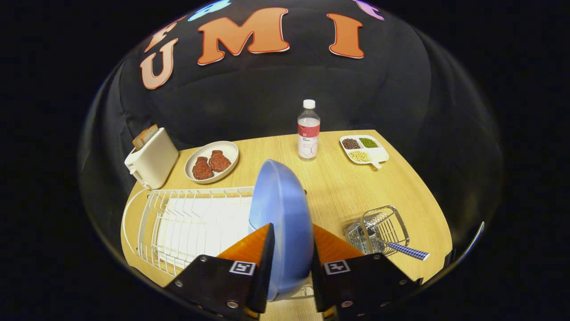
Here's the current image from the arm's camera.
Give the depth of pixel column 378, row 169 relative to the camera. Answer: 0.375m
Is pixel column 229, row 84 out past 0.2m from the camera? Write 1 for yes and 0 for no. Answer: 1
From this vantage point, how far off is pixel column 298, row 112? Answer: 0.538m
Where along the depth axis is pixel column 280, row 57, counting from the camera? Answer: 0.363m
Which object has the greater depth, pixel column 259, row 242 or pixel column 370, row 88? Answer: pixel column 370, row 88
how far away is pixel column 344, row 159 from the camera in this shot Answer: 0.415m
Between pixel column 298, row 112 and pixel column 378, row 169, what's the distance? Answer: 0.378m
